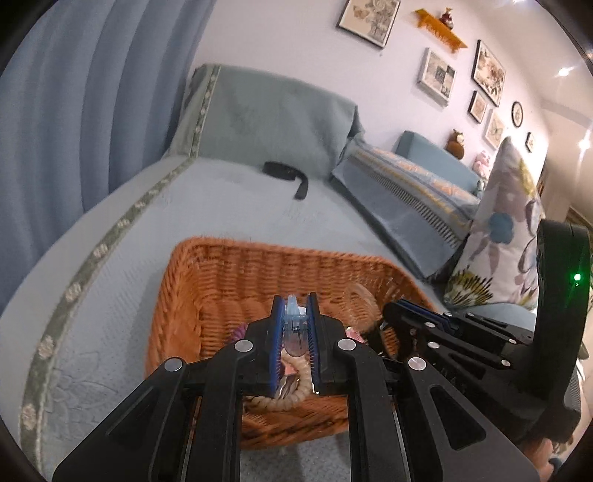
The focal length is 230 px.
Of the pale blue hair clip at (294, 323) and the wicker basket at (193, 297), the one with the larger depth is the wicker basket.
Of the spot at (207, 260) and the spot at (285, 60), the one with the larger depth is the spot at (285, 60).
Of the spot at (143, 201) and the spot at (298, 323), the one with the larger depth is the spot at (143, 201).
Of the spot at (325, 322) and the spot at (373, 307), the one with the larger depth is the spot at (373, 307).
